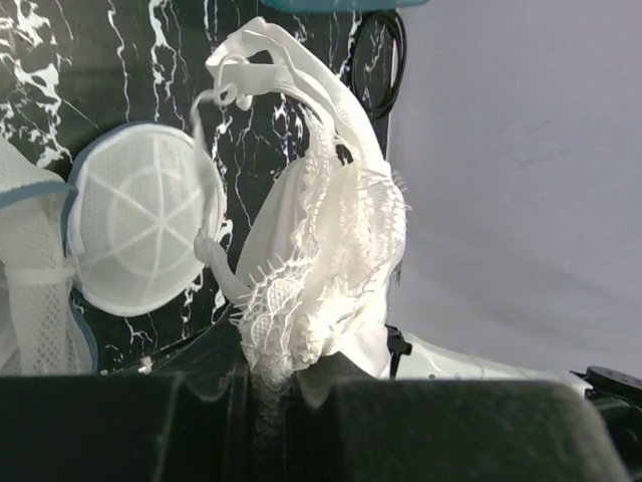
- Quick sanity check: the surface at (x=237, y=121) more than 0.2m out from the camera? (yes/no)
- yes
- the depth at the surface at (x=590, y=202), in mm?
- 594mm
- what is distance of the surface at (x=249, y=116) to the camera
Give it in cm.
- 43.2cm
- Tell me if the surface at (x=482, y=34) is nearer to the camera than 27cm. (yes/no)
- no
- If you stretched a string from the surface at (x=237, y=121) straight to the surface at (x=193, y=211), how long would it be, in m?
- 0.105m
